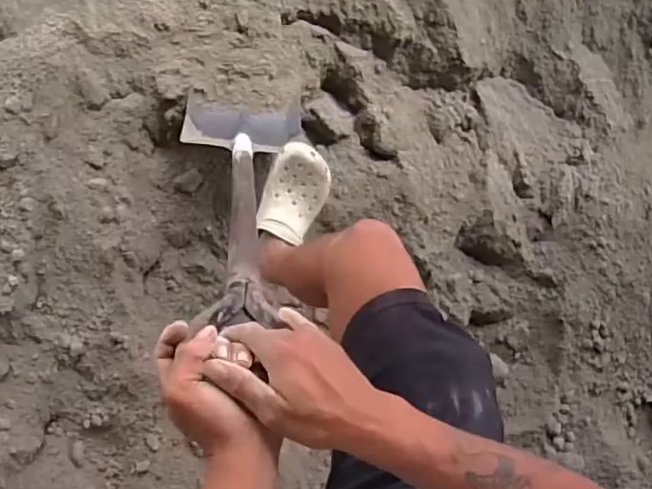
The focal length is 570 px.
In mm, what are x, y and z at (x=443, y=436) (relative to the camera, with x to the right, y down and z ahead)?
(89, 129, 387)

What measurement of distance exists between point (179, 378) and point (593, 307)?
123.4 cm

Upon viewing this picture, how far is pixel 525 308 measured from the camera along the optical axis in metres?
1.382

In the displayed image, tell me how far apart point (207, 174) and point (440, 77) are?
590mm

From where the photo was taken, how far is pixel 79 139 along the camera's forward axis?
43.18 inches

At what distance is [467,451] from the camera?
0.379 meters

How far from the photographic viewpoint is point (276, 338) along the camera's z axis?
414mm

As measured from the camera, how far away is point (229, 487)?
37.0 centimetres

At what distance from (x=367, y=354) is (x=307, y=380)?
0.159 meters

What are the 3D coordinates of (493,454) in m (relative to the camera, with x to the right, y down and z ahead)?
(0.125, 0.137, 0.375)

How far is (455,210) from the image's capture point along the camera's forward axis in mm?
1355

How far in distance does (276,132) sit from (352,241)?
1.830ft

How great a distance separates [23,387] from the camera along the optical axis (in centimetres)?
110.2

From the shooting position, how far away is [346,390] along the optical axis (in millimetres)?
401

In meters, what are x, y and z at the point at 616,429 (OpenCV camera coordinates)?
(0.809, 0.417, 1.336)

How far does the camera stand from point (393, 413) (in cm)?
39.5
